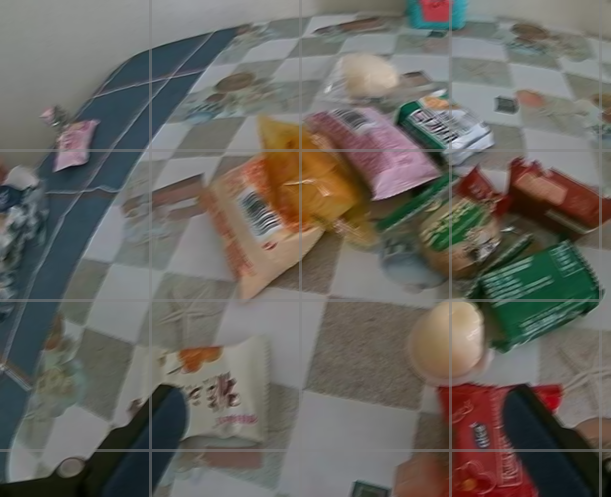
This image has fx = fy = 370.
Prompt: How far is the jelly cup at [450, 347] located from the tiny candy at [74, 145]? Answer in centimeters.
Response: ~46.7 cm

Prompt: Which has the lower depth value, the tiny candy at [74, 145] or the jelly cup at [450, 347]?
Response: the jelly cup

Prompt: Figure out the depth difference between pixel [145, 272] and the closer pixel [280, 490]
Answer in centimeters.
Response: ~11.0 cm

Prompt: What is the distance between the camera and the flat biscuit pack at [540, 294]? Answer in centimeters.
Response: ~16.7 cm

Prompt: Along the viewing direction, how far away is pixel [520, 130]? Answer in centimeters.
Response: ~26.6 cm

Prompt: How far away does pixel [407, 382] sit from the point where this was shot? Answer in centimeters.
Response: ~18.4 cm

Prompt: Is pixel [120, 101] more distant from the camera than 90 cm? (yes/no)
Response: no

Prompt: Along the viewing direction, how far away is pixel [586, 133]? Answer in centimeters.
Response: ~25.0 cm

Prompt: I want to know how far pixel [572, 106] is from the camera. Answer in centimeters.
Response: ~27.0 cm

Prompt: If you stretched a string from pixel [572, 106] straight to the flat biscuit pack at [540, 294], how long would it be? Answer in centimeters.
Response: ~23.3 cm

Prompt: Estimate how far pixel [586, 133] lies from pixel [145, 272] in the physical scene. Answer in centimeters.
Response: ~39.3 cm

